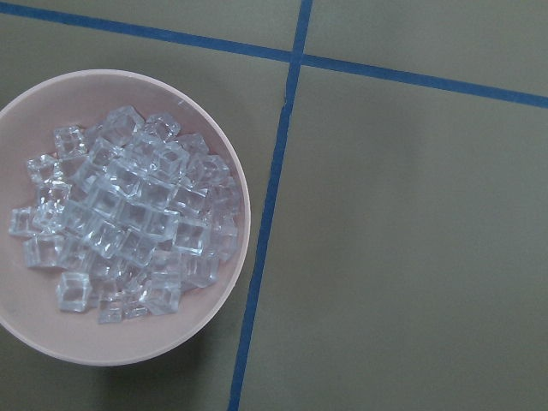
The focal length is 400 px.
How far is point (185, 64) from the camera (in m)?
0.364
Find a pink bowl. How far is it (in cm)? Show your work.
Position in the image: (79, 98)
Endpoints: (125, 72), (125, 363)
Span in pixels = 363 - 72 = 291 px
True span: about 19.7 cm
Depth = focal length * true span / span in pixels = 400 * 19.7 / 291 = 27.1 cm
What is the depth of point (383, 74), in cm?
36.2
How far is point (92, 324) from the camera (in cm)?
31.3
